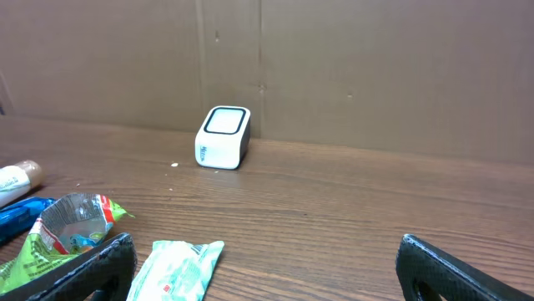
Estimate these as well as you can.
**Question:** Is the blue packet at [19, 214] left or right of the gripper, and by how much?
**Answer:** 32.2 centimetres to the left

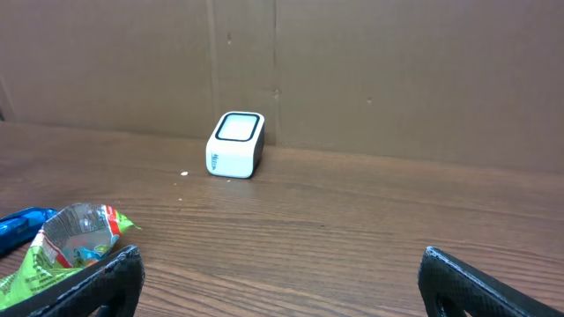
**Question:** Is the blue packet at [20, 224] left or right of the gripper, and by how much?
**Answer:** 32.3 centimetres to the left

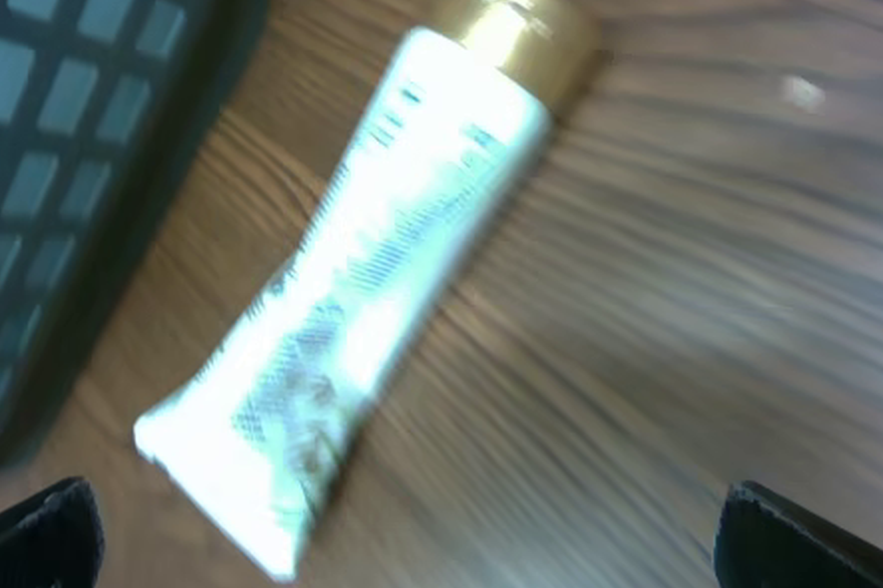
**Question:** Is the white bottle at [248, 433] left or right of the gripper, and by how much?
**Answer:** 5.2 centimetres to the left

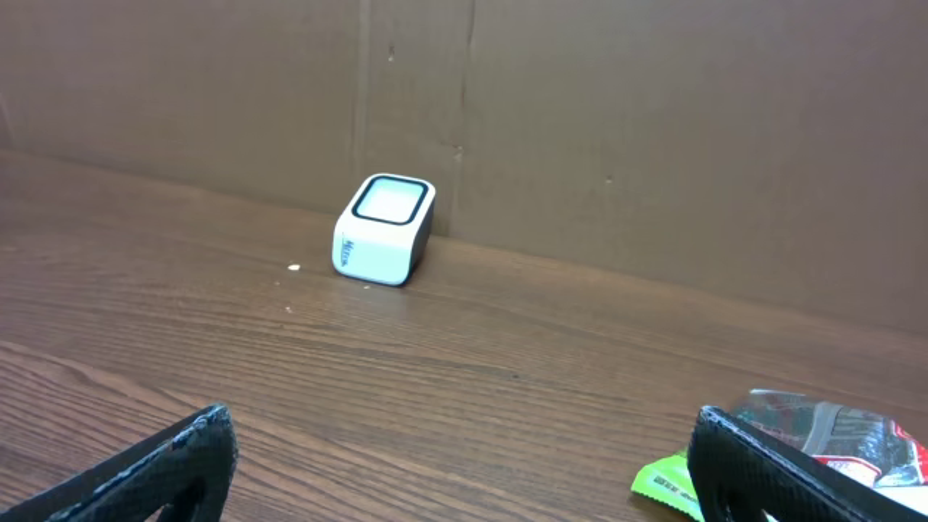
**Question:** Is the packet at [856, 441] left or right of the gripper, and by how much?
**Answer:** 24.0 centimetres to the right

